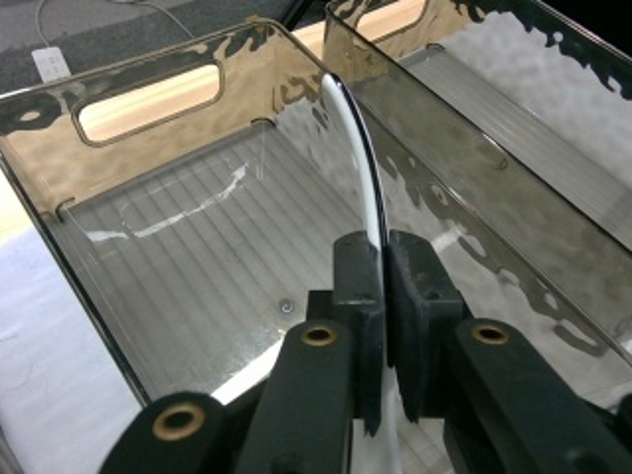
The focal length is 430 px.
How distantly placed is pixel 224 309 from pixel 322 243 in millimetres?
69

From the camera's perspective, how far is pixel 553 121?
0.338 metres

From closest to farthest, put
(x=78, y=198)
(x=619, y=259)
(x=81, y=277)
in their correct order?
1. (x=619, y=259)
2. (x=81, y=277)
3. (x=78, y=198)

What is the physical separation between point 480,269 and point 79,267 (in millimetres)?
209

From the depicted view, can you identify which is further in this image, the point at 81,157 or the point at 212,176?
the point at 212,176

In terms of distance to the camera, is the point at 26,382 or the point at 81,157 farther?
the point at 81,157

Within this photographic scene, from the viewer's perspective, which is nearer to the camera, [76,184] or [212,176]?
[76,184]

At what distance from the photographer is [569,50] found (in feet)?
0.991

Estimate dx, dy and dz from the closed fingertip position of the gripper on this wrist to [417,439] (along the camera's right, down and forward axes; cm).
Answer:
(3.3, 9.3, 9.6)

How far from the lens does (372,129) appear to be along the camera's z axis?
22.3 centimetres

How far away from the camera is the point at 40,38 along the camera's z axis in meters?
1.299

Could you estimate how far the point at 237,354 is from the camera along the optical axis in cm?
22.2

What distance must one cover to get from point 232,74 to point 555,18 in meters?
0.236

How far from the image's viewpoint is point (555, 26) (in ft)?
0.988

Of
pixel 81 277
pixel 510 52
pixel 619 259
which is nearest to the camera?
pixel 619 259

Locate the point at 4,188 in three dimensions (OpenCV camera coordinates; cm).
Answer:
(-19.3, -3.0, 27.7)

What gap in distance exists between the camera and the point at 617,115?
299mm

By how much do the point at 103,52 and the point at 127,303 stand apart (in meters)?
1.333

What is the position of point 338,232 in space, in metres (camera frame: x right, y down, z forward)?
(0.015, -0.003, 0.266)

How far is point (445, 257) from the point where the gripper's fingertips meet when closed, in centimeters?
12.2

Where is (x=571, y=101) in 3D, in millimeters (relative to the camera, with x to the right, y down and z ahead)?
(199, -105, 319)

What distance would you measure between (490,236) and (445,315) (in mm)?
128

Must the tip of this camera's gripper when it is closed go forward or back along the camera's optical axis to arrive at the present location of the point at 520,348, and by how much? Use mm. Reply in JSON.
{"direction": "back", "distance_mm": 48}

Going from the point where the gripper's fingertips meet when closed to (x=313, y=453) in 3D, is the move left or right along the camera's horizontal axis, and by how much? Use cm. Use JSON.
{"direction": "left", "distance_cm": 1.7}

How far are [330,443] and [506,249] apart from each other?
16.0 cm

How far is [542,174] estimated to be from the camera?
0.314 m

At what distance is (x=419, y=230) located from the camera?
0.231 meters
